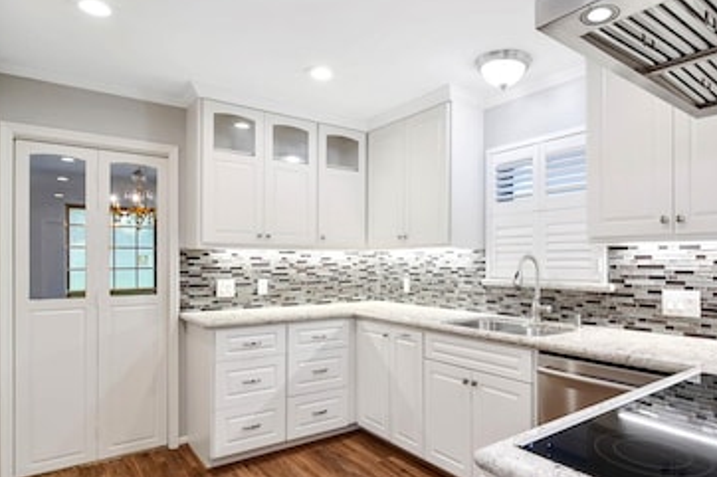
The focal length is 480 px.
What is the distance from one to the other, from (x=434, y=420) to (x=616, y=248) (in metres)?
1.41

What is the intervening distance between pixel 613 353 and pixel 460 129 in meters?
1.92

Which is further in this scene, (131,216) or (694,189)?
(131,216)

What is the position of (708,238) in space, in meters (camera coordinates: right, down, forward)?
(1.43, 0.00, 1.80)

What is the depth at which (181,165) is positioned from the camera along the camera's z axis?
362 centimetres

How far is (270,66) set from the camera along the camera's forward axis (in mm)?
3023

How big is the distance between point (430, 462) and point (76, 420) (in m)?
2.22

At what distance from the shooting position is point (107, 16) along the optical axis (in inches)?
100.0

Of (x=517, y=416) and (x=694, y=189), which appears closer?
(x=694, y=189)

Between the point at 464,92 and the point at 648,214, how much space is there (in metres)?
1.66

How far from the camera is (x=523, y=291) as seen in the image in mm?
2990

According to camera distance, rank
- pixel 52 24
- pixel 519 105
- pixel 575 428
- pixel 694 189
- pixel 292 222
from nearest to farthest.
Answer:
pixel 575 428 < pixel 694 189 < pixel 52 24 < pixel 519 105 < pixel 292 222

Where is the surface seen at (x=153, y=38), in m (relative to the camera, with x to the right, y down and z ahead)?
(-1.02, -1.02, 2.74)

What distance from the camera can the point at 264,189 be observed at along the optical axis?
3.60 meters

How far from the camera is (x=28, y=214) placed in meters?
3.20

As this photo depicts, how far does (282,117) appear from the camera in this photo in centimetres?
371

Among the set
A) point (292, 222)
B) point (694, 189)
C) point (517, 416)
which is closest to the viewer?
point (694, 189)

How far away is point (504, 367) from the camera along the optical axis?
231 centimetres

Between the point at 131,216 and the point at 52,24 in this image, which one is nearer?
the point at 52,24

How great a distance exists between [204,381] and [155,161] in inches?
60.6

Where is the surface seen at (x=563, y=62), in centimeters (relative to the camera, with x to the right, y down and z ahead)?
(120, -101, 271)

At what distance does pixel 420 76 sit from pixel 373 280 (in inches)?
73.5

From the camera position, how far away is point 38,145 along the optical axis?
326cm
